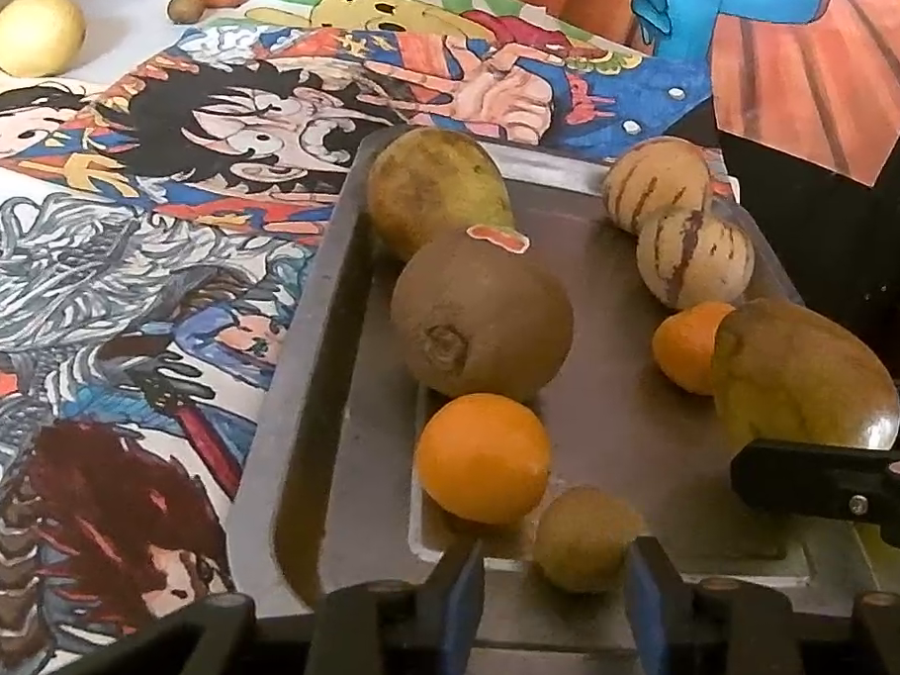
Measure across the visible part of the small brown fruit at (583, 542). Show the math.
Physical size ~ 2.5 cm
Edges: (560, 588), (608, 494)
Size in the image = sqrt((608 - 560)**2 + (588 - 494)**2) = 106 px
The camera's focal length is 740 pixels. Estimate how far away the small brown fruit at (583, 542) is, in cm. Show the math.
Distance from the camera = focal length * physical size / size in the image = 740 * 2.5 / 106 = 17.5 cm
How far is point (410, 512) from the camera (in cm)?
19.0
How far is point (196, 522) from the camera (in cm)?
15.4
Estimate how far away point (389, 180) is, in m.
0.257
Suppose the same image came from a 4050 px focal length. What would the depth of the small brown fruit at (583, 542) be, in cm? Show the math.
Distance from the camera = focal length * physical size / size in the image = 4050 * 2.5 / 106 = 95.5 cm
